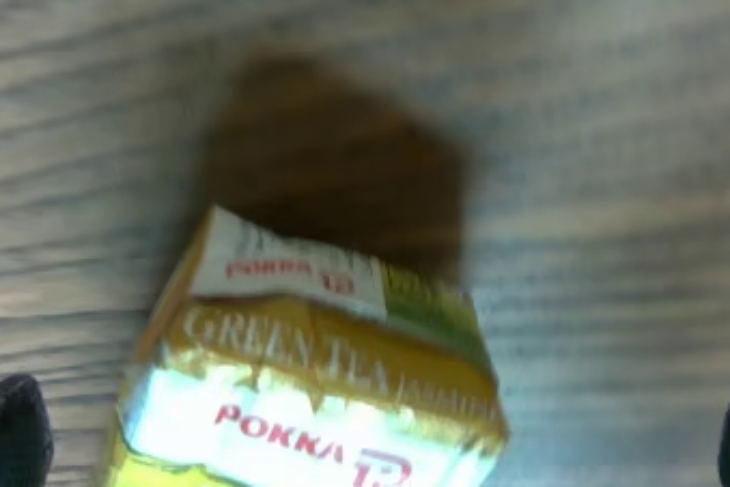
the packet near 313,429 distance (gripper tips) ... 0.4 in
